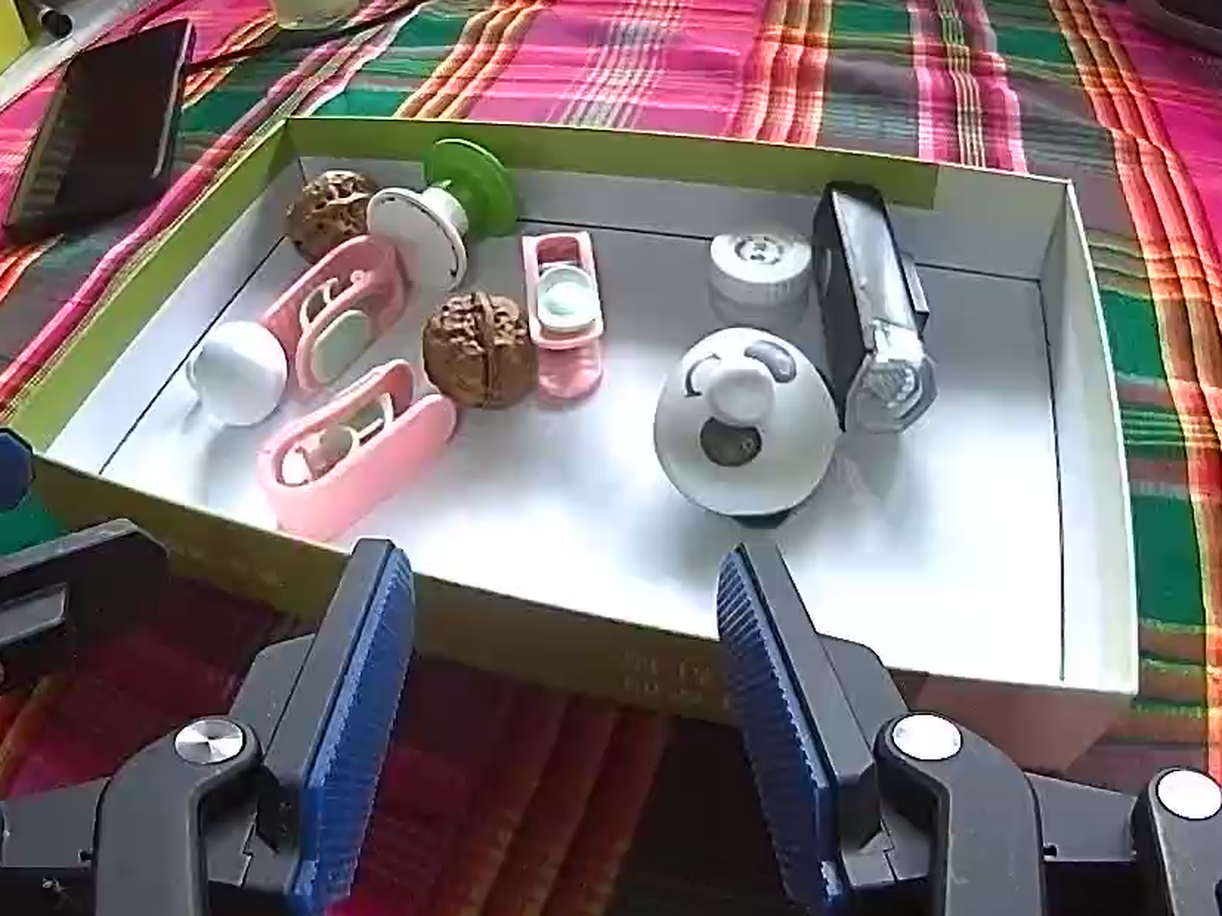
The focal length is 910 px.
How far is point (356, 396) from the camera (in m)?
0.21
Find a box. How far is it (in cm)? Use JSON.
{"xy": [961, 544], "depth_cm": 18.0}
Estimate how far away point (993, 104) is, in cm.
30.4
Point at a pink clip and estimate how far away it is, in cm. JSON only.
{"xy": [345, 457], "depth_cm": 19.6}
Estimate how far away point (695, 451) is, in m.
0.19
